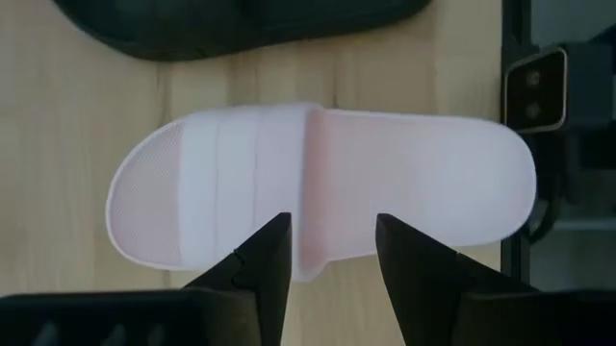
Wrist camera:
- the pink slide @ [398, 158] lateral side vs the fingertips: Right.
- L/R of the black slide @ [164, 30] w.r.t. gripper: Left.
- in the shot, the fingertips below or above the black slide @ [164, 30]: Below.
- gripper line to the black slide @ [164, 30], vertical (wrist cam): 7.3 cm up.
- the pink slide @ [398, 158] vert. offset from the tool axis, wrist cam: 0.1 cm up.
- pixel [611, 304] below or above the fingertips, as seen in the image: Below.
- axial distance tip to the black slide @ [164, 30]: 8.9 cm.
